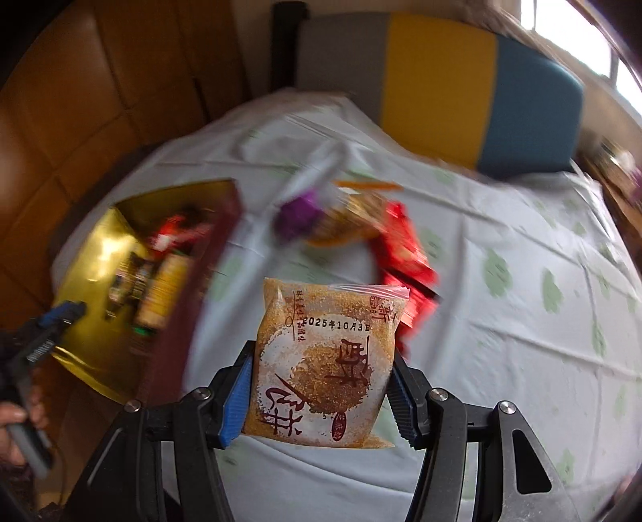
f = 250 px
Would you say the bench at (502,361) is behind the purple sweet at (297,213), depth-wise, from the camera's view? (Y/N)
N

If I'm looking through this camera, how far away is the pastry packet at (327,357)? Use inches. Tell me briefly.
The pastry packet at (327,357) lies at roughly 3.7 in from the camera.

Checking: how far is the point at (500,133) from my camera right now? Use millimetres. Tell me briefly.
Relative to the camera, the point at (500,133) sits at a depth of 535 mm.

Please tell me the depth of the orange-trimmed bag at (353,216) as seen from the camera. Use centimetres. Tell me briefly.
Along the camera's viewing axis, the orange-trimmed bag at (353,216) is 23.5 cm out.

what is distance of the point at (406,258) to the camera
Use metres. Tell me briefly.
The camera sees the point at (406,258) at a depth of 0.229 m.

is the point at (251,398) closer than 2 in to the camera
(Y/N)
N

